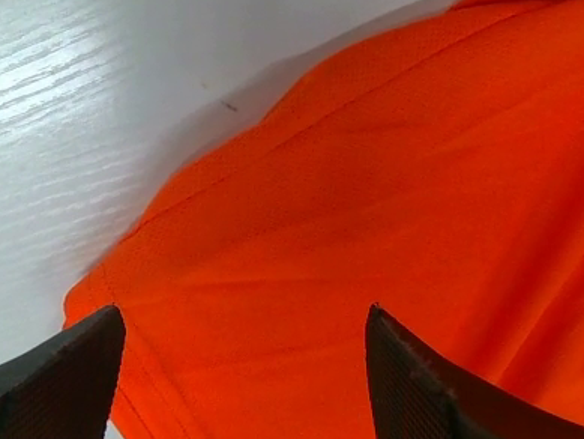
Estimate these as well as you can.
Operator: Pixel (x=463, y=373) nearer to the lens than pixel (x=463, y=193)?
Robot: Yes
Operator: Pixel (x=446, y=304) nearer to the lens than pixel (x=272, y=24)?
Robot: No
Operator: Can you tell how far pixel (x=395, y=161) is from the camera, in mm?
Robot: 223 millimeters
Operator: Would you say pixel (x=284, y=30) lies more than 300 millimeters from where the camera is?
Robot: No
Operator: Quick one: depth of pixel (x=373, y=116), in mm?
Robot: 216 millimeters
